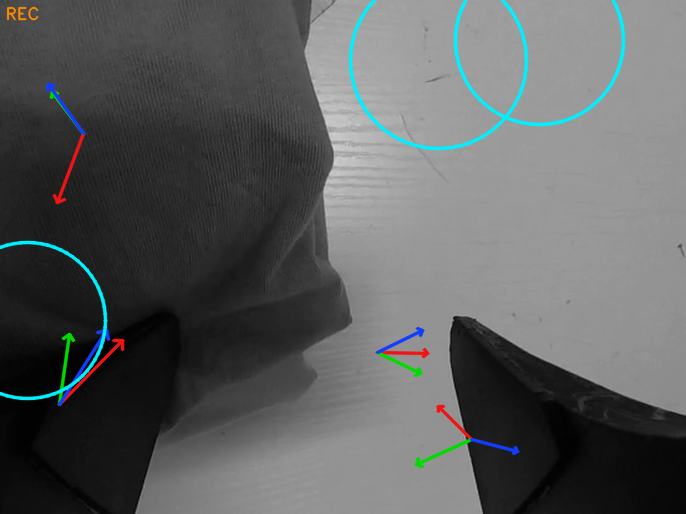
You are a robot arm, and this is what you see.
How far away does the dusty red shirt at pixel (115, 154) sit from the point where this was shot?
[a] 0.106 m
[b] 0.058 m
[a] 0.106 m
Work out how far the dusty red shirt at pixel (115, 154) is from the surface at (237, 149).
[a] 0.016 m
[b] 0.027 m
[b] 0.027 m
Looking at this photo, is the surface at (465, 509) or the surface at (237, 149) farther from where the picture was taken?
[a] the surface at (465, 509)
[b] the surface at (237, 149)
[a] the surface at (465, 509)
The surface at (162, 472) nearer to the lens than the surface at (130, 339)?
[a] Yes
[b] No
[b] No
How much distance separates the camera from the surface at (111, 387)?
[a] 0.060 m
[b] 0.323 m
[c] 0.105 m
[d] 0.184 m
[c] 0.105 m
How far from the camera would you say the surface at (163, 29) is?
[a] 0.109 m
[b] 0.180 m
[a] 0.109 m
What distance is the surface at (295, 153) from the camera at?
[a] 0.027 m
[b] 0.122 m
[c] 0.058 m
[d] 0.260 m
[b] 0.122 m
